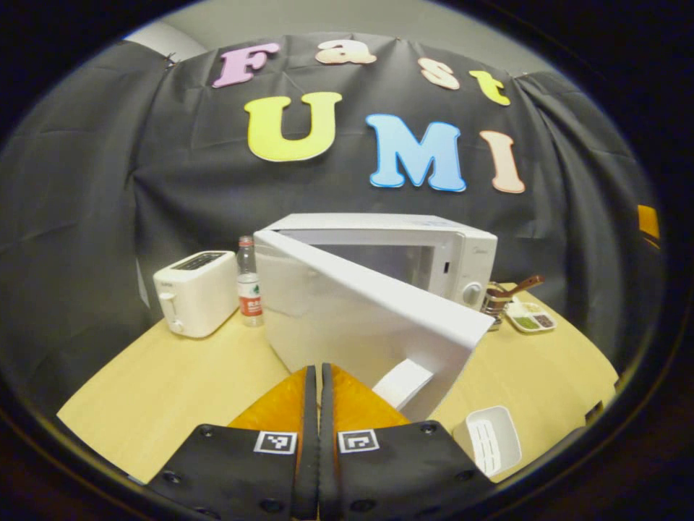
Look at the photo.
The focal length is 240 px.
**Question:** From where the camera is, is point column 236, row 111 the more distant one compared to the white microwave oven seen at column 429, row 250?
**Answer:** yes

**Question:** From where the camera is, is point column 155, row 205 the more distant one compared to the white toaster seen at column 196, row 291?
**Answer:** yes

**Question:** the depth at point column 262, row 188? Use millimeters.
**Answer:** I'd say 708 mm.

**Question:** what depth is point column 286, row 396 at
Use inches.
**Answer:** Around 3.9 in.

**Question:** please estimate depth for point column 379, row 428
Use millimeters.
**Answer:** It's roughly 74 mm from the lens.

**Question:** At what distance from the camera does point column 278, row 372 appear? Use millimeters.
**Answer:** Roughly 379 mm from the viewpoint.

